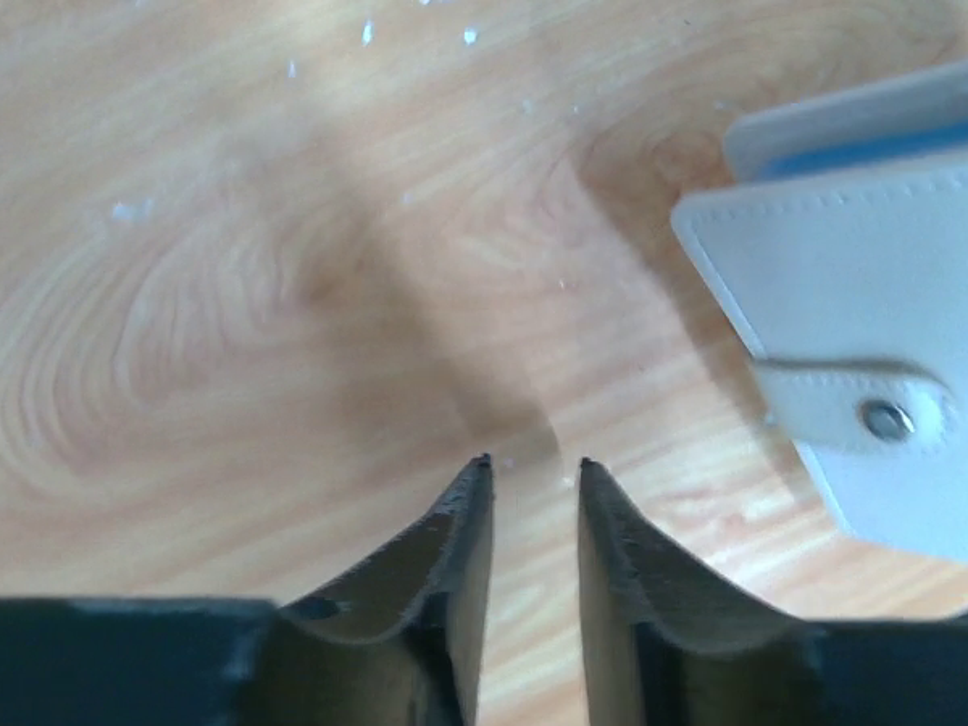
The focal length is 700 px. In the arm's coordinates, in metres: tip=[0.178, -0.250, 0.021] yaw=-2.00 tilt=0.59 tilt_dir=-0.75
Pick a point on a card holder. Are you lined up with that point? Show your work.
Card holder: pixel (949, 250)
Where the gripper would land: (524, 453)
Error right in the image ≈ 0.048 m
Error up in the image ≈ 0.055 m
Image right, in the arm's axes = (cos(yaw), sin(yaw)) = (cos(-2.00), sin(-2.00)) = (-0.416, -0.909)
Image up, in the arm's axes = (-sin(yaw), cos(yaw)) = (0.909, -0.416)
Move = error right · image right + error up · image up = 0.048 · (-0.416, -0.909) + 0.055 · (0.909, -0.416) = (0.030, -0.067) m
Target = tip + move = (0.178, -0.250) + (0.030, -0.067) = (0.208, -0.317) m
Length of the move = √(0.030² + (-0.067)²) = 0.073 m
Lined up (within 0.02 m)? 0.073 ≥ 0.02, so no
